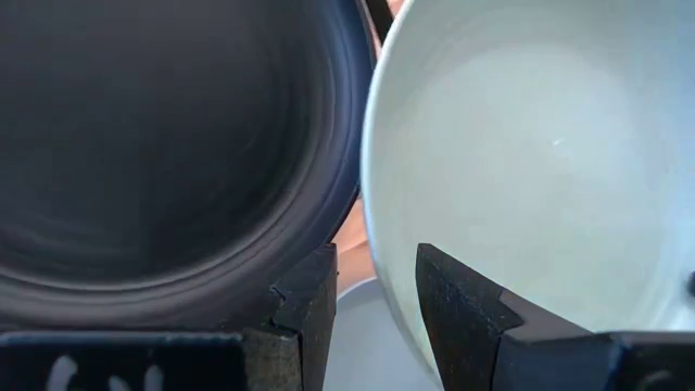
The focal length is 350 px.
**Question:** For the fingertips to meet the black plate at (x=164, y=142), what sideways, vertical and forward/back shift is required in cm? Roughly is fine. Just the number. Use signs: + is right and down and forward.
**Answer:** [-9, -3, 5]

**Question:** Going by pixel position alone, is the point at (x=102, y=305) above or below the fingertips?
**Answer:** below

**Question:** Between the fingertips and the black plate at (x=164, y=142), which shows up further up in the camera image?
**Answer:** the black plate at (x=164, y=142)

